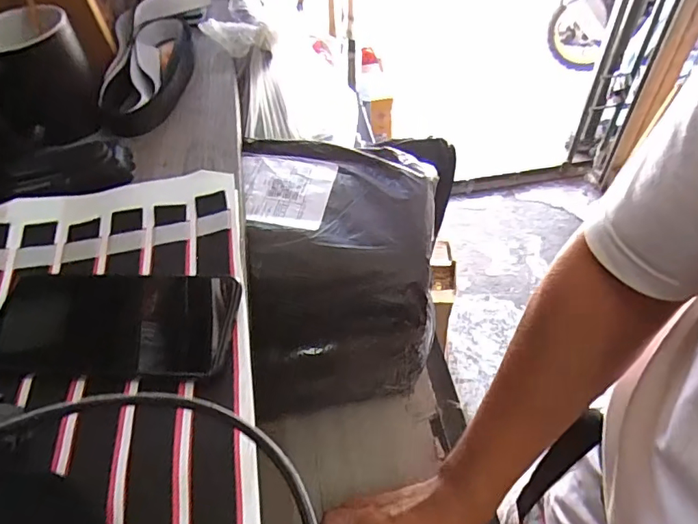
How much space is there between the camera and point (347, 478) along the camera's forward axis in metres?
0.547

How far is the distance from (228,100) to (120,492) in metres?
0.390

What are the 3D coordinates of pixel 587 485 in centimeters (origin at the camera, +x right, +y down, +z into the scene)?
(20.6, 19.3, 45.1)

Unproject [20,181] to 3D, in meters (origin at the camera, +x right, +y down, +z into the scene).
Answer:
(-0.277, -0.068, 0.435)

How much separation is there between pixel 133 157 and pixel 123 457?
298mm

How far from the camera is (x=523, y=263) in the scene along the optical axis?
1.772m

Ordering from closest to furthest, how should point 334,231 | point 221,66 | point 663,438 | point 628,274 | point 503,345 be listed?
point 663,438
point 628,274
point 334,231
point 221,66
point 503,345

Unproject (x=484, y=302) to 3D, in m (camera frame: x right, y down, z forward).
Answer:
(0.437, 0.130, 1.679)

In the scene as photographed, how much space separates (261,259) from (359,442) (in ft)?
0.875

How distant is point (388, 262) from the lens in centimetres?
43.7

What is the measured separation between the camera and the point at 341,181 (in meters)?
0.503

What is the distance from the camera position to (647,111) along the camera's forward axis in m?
1.680

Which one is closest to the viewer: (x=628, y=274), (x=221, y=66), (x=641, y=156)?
(x=628, y=274)

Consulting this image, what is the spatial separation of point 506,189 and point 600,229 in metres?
1.713

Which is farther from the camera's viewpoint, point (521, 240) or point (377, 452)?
point (521, 240)

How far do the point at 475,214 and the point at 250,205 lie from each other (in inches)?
61.74

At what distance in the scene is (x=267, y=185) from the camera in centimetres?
49.3

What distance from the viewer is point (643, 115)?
1.691 metres

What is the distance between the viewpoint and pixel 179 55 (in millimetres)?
575

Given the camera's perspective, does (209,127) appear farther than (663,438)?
Yes

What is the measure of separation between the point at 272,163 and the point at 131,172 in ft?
0.430

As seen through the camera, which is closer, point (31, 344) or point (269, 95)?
point (31, 344)

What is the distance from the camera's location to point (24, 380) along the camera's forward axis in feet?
1.085
